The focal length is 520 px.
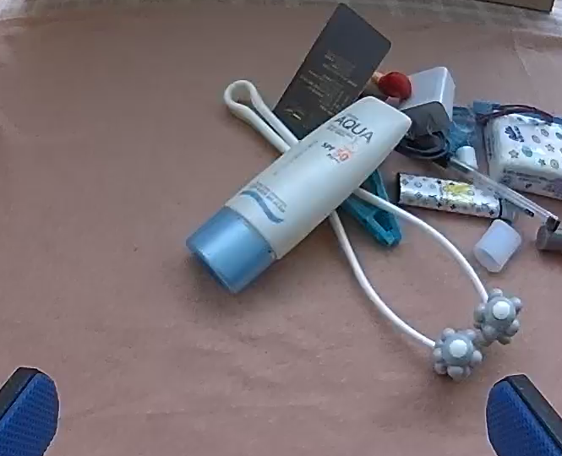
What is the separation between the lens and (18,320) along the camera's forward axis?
0.913ft

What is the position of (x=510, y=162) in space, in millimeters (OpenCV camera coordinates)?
(157, -44, 332)

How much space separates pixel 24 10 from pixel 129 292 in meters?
0.359

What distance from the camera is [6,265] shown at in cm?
29.8

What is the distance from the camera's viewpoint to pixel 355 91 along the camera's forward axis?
33.4 centimetres

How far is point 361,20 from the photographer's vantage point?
0.330 metres

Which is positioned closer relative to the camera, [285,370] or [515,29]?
[285,370]

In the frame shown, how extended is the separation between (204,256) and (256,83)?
0.177m

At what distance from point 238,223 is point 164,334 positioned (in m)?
0.075

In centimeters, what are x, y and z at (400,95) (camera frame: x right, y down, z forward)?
(8.6, -9.5, 35.9)

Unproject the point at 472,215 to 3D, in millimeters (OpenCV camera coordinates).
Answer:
(130, -8, 335)

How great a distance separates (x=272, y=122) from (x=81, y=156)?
138 mm

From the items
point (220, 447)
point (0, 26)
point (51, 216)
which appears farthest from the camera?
point (0, 26)

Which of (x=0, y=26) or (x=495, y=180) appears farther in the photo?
(x=0, y=26)

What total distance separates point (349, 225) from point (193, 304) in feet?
0.358

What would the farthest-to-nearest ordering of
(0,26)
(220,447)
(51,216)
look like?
(0,26)
(51,216)
(220,447)

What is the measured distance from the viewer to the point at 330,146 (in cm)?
30.3

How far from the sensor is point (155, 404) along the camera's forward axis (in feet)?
0.847

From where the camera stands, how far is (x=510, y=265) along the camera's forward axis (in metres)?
0.315

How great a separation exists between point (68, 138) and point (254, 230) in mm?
175

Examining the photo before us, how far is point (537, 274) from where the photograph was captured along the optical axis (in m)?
0.312

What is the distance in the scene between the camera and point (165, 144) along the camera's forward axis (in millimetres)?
357

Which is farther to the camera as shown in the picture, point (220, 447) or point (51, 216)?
point (51, 216)
